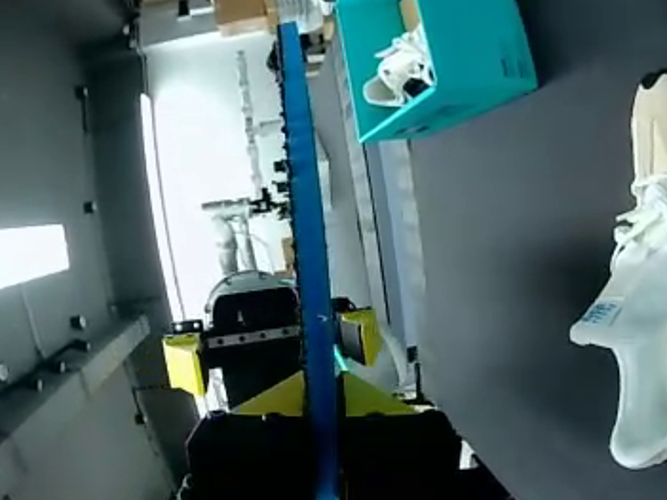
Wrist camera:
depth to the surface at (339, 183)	71 inches
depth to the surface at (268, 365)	11 inches
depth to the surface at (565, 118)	14 inches
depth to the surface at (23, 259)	66 inches
